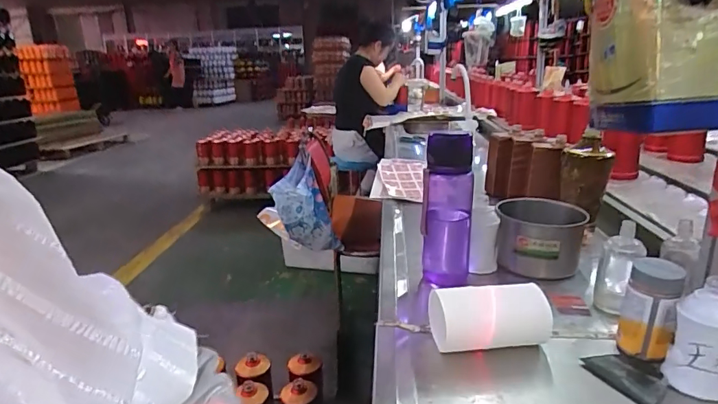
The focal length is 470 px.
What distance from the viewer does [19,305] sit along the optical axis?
21.8 cm

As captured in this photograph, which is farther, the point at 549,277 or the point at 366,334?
the point at 366,334

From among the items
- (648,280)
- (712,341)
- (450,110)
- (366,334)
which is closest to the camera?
(712,341)

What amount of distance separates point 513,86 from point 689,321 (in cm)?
186.4

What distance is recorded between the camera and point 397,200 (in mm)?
1118

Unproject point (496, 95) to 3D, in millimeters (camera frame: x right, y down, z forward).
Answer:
(692, -536, 2369)

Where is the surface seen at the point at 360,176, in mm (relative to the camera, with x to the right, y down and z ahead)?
(11, -152, 2861)

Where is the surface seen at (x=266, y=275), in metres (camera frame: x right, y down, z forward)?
(-0.450, 0.356, 2.305)

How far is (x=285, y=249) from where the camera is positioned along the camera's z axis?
239.0 centimetres

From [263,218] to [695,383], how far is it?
6.702ft

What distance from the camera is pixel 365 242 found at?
1678 mm

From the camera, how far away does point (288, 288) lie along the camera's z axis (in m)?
2.199

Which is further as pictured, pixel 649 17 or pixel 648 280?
pixel 648 280

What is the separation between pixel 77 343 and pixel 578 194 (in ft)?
2.878

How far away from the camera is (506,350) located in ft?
1.836

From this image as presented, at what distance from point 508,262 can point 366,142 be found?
75.99 inches

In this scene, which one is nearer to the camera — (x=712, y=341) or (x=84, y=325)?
(x=84, y=325)

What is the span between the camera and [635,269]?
20.76 inches

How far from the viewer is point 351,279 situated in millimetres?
2277

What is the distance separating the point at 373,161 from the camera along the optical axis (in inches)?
104.50

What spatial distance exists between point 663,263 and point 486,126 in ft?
5.464

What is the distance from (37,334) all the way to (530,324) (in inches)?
18.85

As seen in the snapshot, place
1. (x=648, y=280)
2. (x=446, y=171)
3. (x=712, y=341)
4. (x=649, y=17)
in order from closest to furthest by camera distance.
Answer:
(x=649, y=17) → (x=712, y=341) → (x=648, y=280) → (x=446, y=171)
